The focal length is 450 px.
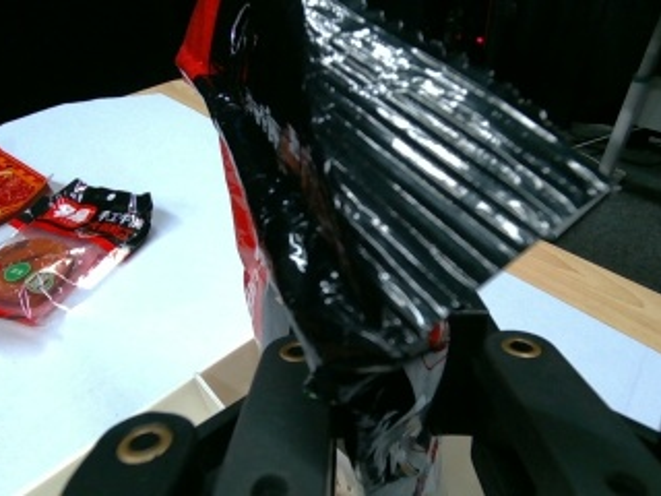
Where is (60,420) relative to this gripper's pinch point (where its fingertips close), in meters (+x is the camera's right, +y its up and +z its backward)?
(-0.163, -0.089, -0.142)

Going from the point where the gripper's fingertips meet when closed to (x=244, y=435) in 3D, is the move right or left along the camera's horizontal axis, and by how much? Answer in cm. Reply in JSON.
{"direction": "left", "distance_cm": 2.3}

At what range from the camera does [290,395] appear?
6.6cm

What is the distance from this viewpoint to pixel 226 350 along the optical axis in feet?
0.934

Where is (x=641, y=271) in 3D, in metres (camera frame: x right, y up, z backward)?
(0.861, -0.066, -1.211)

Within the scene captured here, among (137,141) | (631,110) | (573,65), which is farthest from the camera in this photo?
(573,65)

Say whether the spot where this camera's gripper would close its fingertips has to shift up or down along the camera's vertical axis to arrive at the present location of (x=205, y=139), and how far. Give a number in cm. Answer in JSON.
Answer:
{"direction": "up", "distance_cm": 13.1}

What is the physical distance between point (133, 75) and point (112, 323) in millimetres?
1215

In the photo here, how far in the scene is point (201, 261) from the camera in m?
0.350

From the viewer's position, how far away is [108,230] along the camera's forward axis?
0.372 metres

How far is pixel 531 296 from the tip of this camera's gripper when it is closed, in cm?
23.3

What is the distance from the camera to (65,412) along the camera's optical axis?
0.258 m

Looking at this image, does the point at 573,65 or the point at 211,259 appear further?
the point at 573,65

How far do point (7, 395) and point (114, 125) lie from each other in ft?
1.219

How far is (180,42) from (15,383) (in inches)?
52.07

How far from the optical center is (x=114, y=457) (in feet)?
0.183

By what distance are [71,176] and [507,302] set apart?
16.83 inches

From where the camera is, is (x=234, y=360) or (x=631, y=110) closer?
(x=234, y=360)

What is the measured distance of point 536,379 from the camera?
0.065m

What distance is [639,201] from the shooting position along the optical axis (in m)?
1.453

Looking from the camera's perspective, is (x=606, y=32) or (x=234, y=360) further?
(x=606, y=32)

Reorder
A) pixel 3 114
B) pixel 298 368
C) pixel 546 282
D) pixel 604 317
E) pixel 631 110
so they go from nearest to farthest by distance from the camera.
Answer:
pixel 298 368 < pixel 604 317 < pixel 546 282 < pixel 3 114 < pixel 631 110

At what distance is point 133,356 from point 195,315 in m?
0.046

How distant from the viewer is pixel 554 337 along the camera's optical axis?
278 millimetres

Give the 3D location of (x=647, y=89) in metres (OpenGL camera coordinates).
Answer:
(0.925, 0.461, -1.276)

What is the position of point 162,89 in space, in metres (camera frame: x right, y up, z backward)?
(-0.234, 0.220, -0.628)

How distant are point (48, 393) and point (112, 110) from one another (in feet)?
1.384
